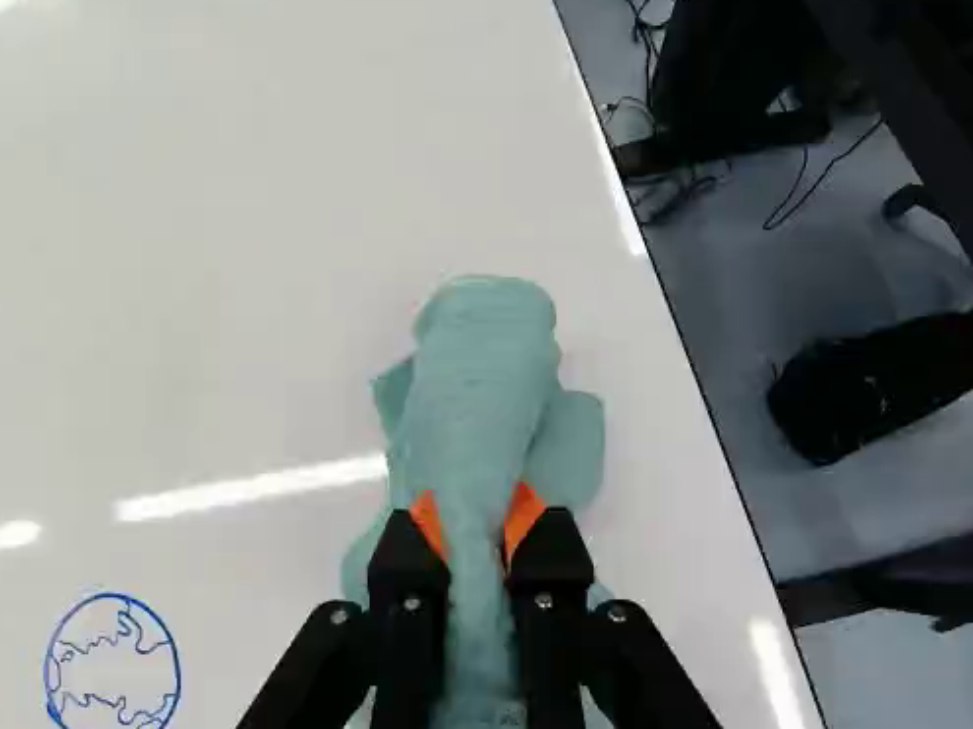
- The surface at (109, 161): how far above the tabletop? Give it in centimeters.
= 0.0
